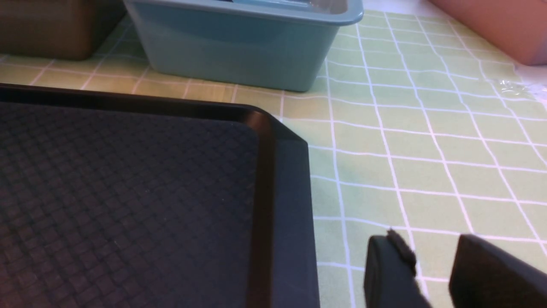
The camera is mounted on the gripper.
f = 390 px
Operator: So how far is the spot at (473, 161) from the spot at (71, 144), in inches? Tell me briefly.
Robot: Estimated: 13.1 inches.
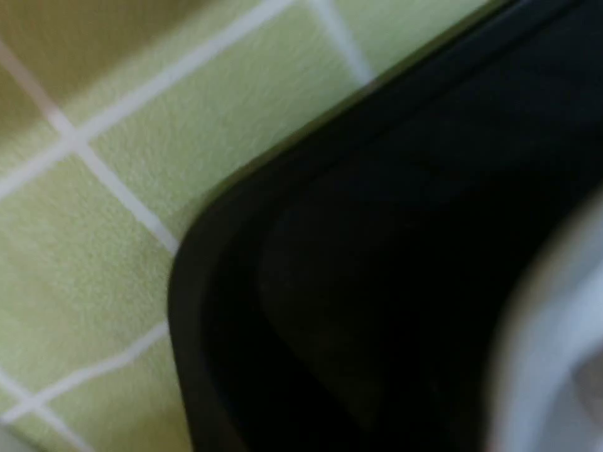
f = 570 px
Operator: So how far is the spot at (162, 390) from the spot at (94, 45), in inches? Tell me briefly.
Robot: Estimated: 2.8 inches.
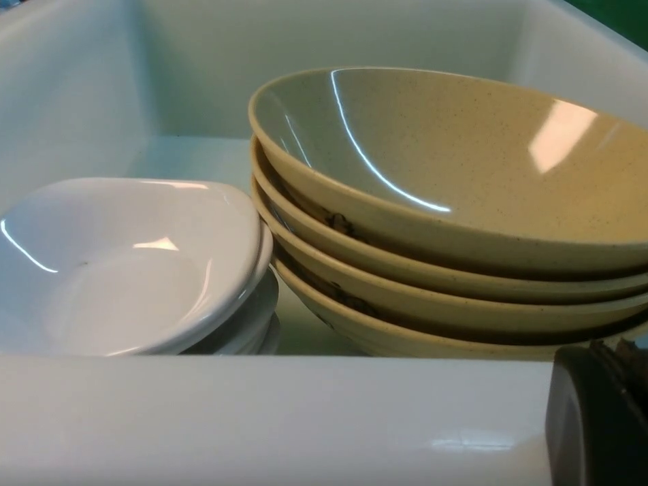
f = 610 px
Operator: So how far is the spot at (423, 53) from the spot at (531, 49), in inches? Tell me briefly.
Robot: Estimated: 3.9 inches.
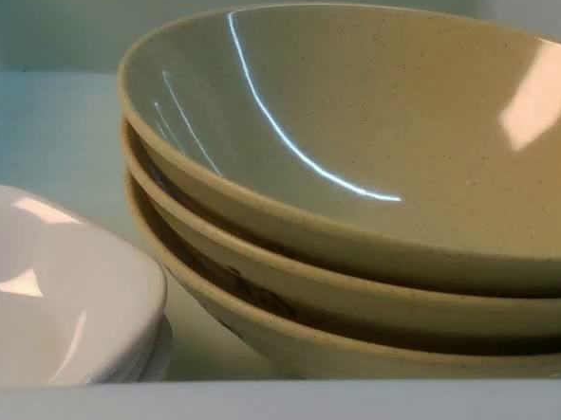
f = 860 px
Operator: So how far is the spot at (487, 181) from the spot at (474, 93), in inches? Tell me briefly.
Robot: Estimated: 1.7 inches.
